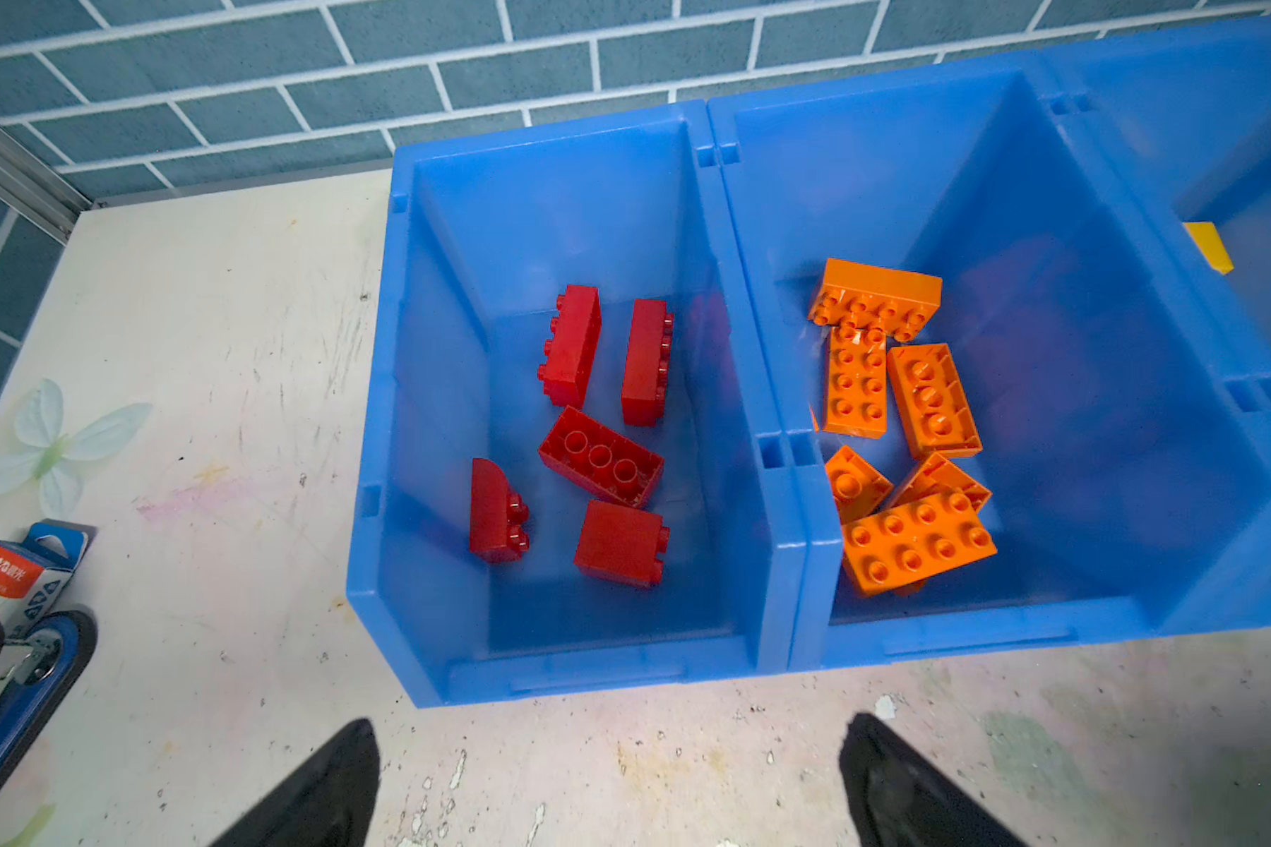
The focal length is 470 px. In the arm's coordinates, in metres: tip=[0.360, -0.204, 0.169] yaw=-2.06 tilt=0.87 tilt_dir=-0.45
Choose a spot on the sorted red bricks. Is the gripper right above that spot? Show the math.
Sorted red bricks: pixel (601, 454)
Where the gripper would land: (626, 690)
Error right in the picture ~ -0.012 m
Error up in the picture ~ 0.112 m
Picture right, in the arm's axes = (cos(yaw), sin(yaw)) = (cos(-2.06), sin(-2.06)) = (-0.470, -0.883)
Picture up, in the arm's axes = (-sin(yaw), cos(yaw)) = (0.883, -0.470)
Move = error right * picture right + error up * picture up = -0.012 * (-0.470, -0.883) + 0.112 * (0.883, -0.470) = (0.105, -0.042) m
Target = tip + move = (0.360, -0.204) + (0.105, -0.042) = (0.465, -0.246) m
Distance to move = sqrt(0.105**2 + (-0.042)**2) = 0.113 m
Lined up (within 0.02 m)? 0.113 >= 0.02, so no
